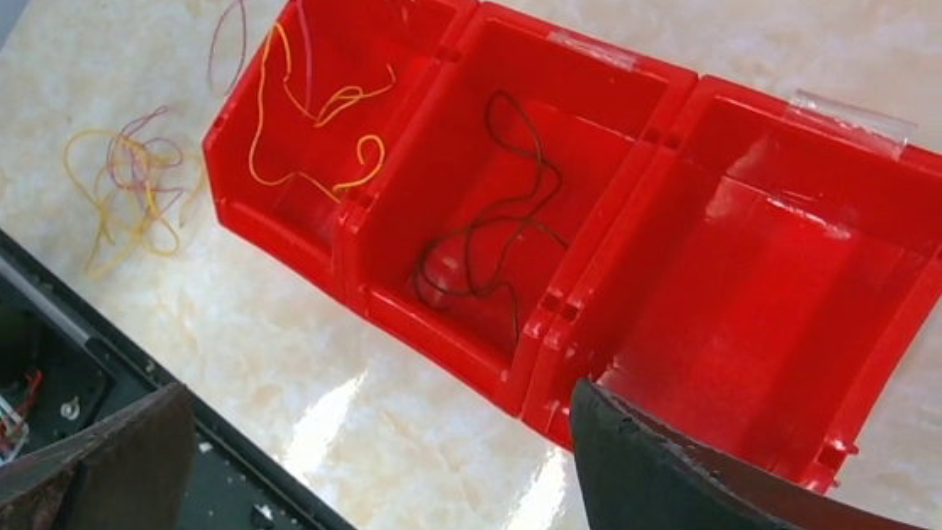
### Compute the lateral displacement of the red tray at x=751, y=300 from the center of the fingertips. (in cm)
Right: 18.3cm

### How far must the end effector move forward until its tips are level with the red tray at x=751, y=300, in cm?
Approximately 13.7cm

